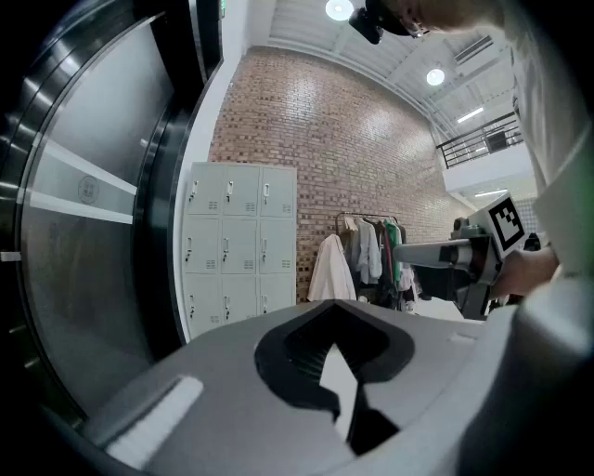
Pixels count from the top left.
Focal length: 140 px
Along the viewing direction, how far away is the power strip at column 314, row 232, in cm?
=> Not in this picture.
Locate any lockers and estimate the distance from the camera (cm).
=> column 240, row 245, 93 centimetres
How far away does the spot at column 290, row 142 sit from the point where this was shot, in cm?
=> Approx. 153 centimetres.
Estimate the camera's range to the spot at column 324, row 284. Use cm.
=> Approx. 139 centimetres.
